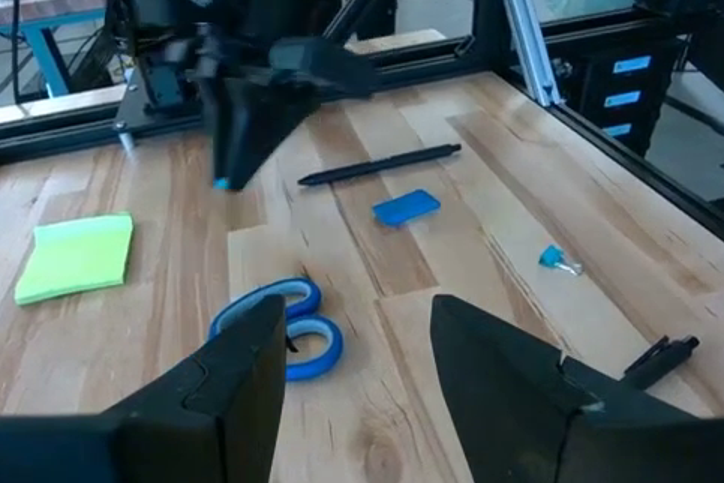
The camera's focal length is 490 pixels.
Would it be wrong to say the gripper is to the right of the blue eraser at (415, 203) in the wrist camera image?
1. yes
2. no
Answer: 1
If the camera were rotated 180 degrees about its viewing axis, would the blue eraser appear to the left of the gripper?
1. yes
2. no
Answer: 1
